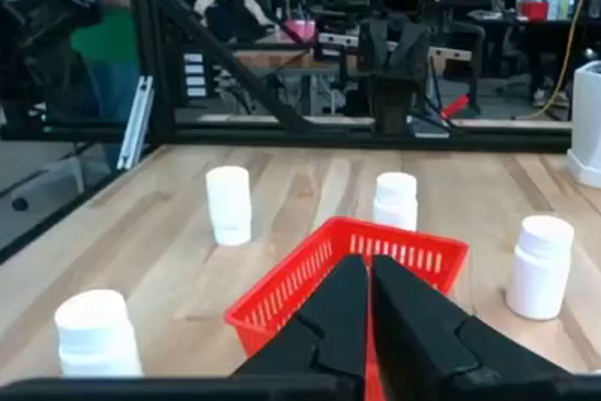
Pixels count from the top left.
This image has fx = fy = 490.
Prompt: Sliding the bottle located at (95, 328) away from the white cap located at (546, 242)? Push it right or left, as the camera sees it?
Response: left

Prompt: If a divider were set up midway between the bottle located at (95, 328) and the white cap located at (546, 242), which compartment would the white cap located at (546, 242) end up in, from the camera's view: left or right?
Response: right

